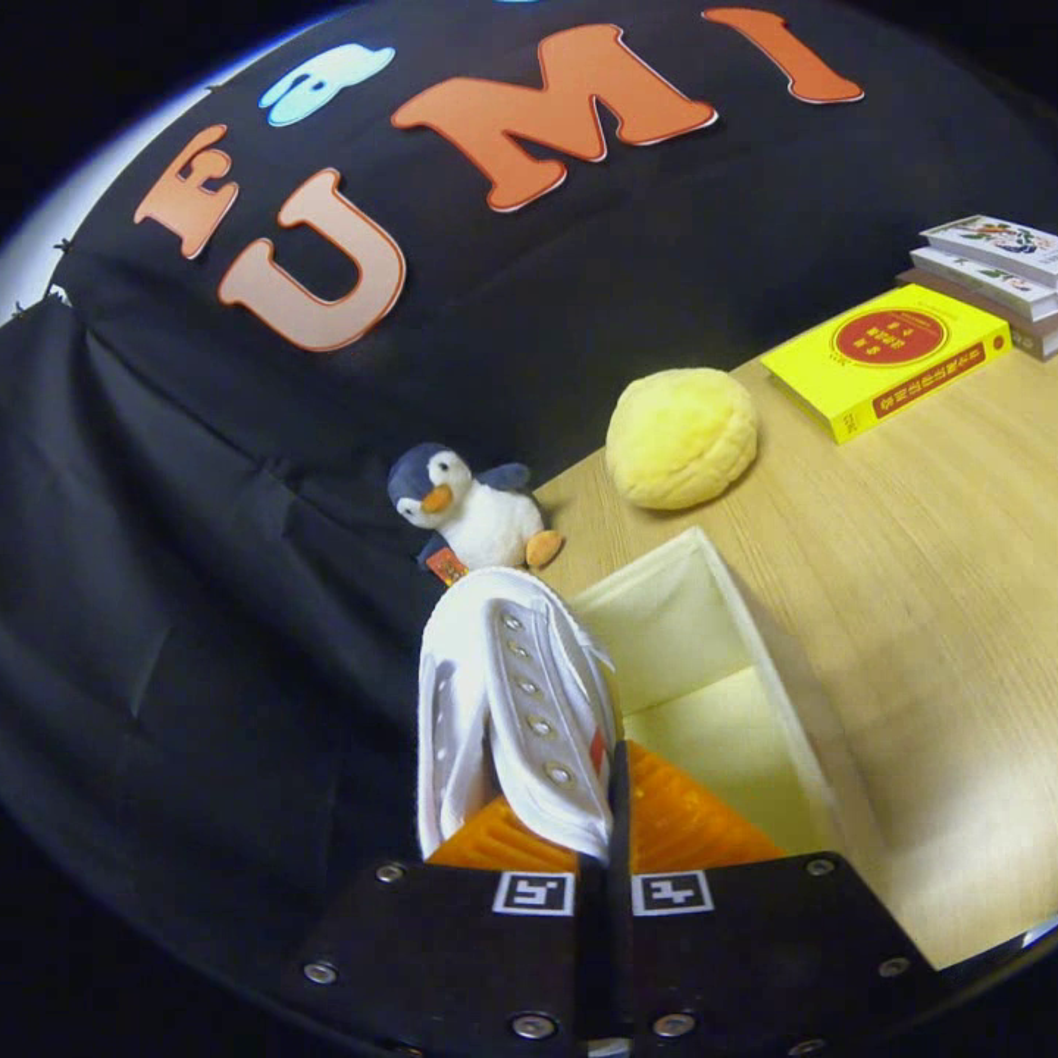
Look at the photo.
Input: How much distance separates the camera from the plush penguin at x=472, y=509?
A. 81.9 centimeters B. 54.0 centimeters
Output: B.
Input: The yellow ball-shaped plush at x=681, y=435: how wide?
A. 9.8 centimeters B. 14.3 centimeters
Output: B.
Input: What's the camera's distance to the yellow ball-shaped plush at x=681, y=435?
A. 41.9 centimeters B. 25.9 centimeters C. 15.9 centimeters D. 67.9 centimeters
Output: A.
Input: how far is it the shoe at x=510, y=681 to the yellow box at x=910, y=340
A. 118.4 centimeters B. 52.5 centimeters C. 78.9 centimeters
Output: B.
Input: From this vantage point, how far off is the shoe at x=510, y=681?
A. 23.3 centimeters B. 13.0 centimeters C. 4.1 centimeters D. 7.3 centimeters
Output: B.
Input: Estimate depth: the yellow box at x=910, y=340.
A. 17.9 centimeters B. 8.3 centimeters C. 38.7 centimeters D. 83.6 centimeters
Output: C.
